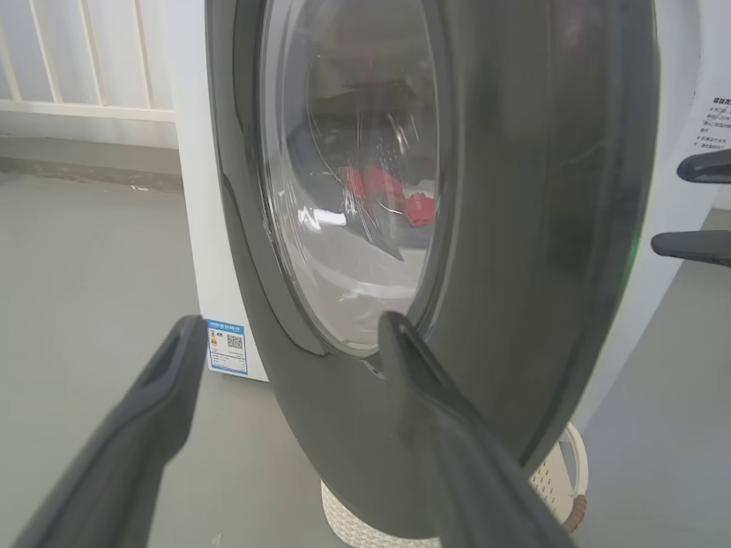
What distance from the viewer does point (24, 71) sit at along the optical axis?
1.210 m

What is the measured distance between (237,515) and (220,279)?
31.2 cm

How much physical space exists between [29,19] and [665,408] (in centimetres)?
186.0

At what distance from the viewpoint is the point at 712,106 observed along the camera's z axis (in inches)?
16.59

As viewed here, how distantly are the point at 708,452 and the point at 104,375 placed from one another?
970mm

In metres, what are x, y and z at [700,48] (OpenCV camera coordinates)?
(0.288, -0.195, 0.398)

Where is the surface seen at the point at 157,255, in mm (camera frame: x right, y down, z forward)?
(-530, -46, 1026)

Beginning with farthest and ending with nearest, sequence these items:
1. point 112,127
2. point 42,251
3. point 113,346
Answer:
1. point 112,127
2. point 42,251
3. point 113,346

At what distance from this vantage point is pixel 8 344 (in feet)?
2.404

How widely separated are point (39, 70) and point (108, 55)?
0.280 m

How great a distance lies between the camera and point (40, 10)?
1101 mm

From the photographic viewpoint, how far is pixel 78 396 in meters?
0.657

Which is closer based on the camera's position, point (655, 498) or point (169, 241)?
point (655, 498)

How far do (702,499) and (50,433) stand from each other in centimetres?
93.8

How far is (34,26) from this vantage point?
3.695ft

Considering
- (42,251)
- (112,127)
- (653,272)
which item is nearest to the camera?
(653,272)

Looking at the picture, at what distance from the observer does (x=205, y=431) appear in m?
0.637

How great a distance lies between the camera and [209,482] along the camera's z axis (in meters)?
0.574

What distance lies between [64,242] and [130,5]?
2.336ft

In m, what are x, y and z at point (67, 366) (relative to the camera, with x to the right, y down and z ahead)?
(-0.538, 0.173, 0.704)

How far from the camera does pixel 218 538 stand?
517 millimetres

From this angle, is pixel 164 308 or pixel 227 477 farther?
pixel 164 308

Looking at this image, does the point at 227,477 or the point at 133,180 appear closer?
the point at 227,477
